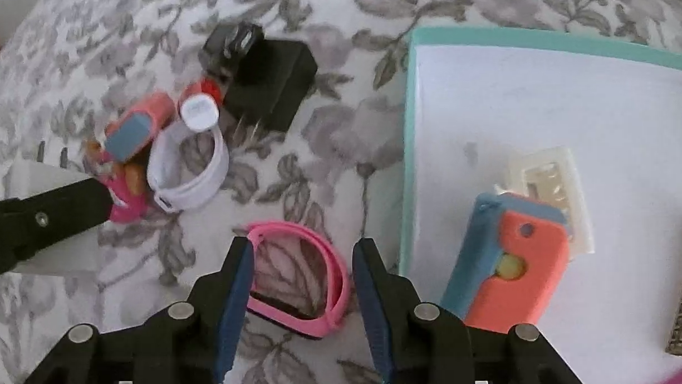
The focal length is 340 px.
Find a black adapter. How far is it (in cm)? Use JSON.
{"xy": [266, 92], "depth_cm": 19.4}
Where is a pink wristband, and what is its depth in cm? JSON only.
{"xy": [322, 325], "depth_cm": 14.9}
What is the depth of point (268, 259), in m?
0.177
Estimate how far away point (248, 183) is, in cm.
20.1
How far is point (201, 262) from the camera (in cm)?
18.7
